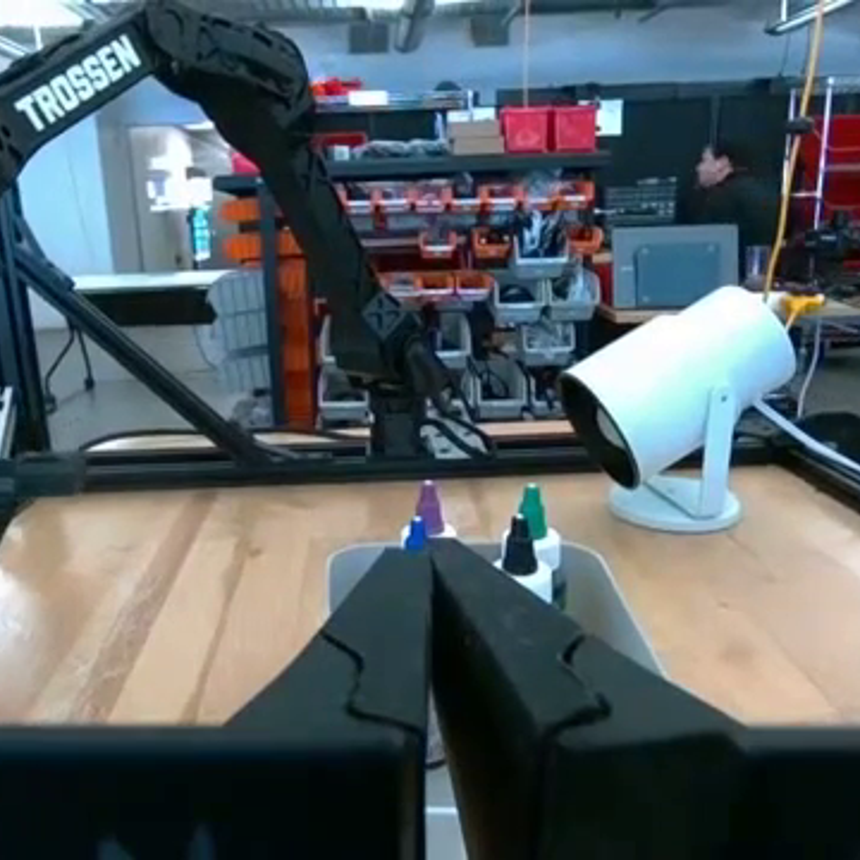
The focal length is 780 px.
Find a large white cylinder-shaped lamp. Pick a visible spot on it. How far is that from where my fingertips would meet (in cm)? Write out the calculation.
Where the fingertips would meet: pixel (425, 565), depth ~ 10.9 cm
Large white cylinder-shaped lamp: pixel (658, 395), depth ~ 57.1 cm
Ahead = object depth - fingertip depth = 57.1 - 10.9 = 46.2 cm
Right of the fingertips ~ 21.7 cm
Down from the fingertips ~ -4.7 cm
Straight-line distance = sqrt(ahead**2 + right**2 + down**2) = sqrt(46.2**2 + 21.7**2 + (-4.7)**2) = 51.3 cm
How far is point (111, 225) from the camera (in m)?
4.414
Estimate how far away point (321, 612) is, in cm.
51.1
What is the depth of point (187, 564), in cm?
59.2
